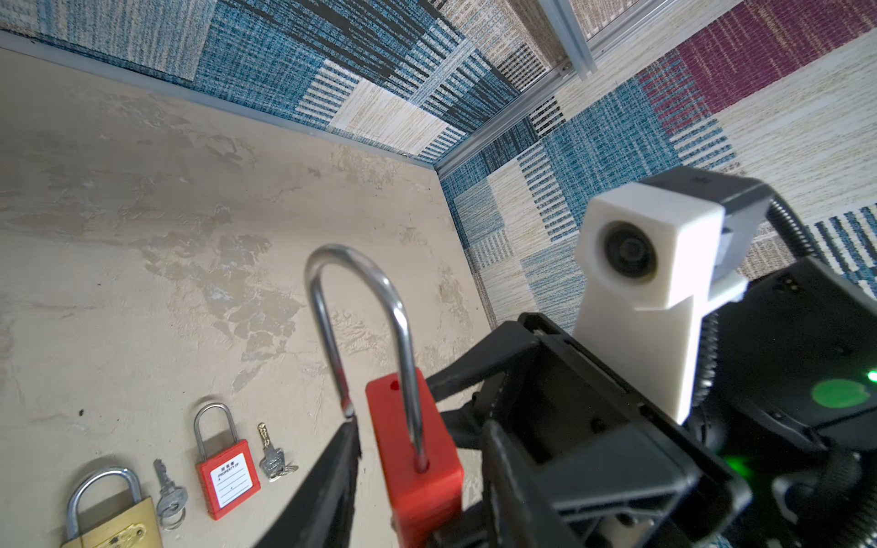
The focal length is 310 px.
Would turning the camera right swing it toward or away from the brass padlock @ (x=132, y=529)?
away from
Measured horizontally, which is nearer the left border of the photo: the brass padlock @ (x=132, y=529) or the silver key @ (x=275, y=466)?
the brass padlock
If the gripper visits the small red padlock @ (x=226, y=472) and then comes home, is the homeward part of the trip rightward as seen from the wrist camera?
yes
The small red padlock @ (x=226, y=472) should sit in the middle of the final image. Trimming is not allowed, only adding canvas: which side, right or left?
left
